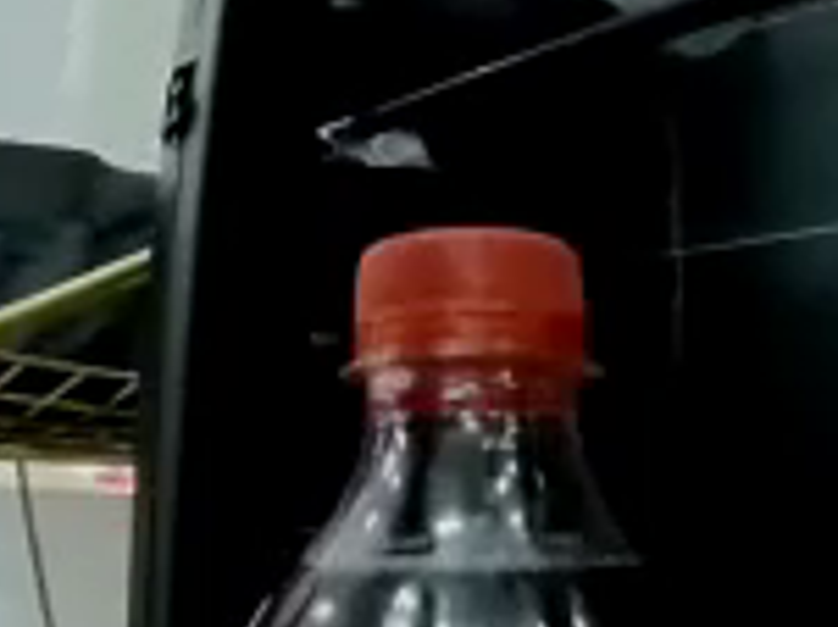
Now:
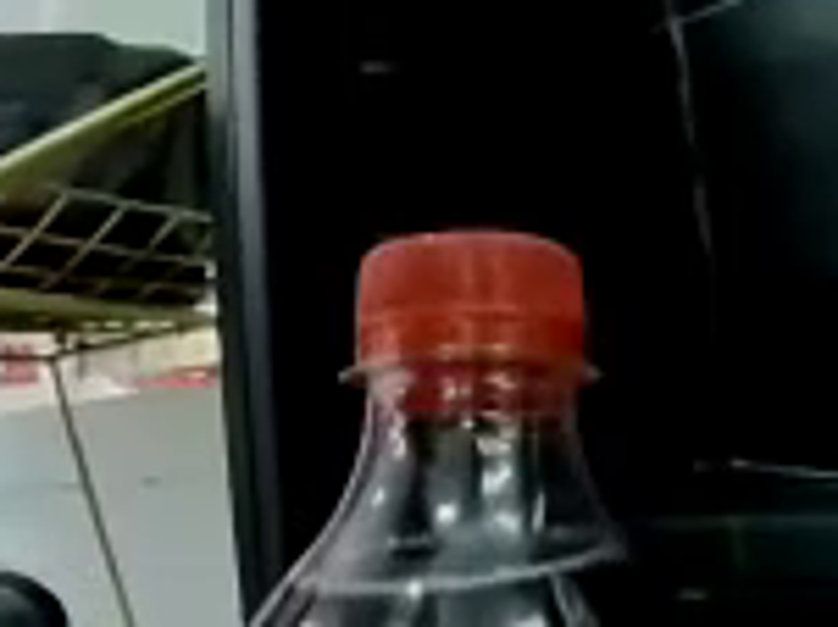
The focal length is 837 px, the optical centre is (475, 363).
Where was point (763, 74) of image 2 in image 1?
[763, 313]
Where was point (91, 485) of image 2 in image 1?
[45, 591]
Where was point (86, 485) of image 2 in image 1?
[40, 588]
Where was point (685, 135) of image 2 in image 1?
[673, 364]
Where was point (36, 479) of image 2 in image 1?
out of view
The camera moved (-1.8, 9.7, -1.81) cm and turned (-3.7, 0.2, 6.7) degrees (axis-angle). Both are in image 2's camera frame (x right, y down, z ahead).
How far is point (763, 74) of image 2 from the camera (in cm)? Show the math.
Same point in image 1: (763, 313)
Lens distortion: too large to triangulate
Depth by eye ~ 47.8 cm
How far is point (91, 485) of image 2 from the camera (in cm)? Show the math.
Same point in image 1: (45, 591)
Lens distortion: too large to triangulate
Depth by eye ~ 89.1 cm
